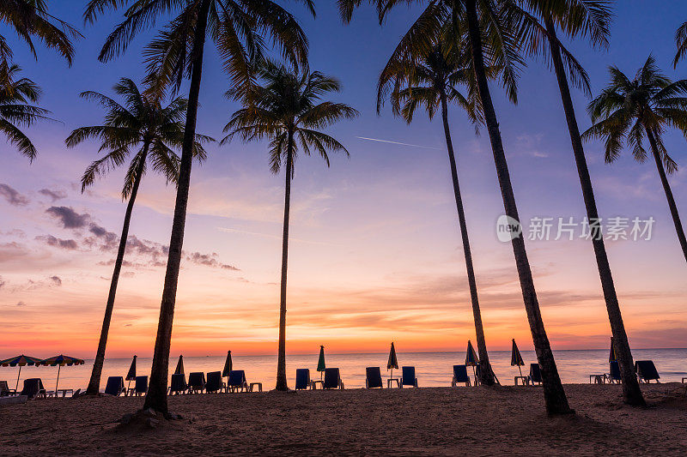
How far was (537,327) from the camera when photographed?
8883 millimetres

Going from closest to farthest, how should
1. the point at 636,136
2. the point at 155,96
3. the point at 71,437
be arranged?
1. the point at 71,437
2. the point at 155,96
3. the point at 636,136

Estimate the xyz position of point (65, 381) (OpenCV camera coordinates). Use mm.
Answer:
(-34064, 18849, 49438)

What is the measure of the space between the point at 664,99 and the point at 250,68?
57.6 feet

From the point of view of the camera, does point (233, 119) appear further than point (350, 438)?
Yes

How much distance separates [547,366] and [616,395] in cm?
589

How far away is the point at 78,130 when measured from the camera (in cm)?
1730

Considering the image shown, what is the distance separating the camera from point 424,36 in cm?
1088

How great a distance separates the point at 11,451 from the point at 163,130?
46.7 feet

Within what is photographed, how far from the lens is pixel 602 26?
32.1 feet

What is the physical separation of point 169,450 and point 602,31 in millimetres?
12883

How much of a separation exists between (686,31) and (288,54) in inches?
529

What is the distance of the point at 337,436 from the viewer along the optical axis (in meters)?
7.60

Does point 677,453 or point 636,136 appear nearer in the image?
point 677,453

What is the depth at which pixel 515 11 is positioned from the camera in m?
10.8

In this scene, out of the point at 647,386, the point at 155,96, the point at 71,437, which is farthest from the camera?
the point at 647,386

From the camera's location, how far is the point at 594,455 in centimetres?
604

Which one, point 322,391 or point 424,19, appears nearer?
point 424,19

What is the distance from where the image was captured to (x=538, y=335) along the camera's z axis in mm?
8859

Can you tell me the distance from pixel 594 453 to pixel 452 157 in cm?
1293

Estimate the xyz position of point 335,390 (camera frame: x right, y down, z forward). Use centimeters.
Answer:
(-34, 667, 1656)

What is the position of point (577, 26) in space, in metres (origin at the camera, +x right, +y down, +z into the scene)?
(5.49, -4.75, 9.45)

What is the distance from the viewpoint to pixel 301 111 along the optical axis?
17.6 m
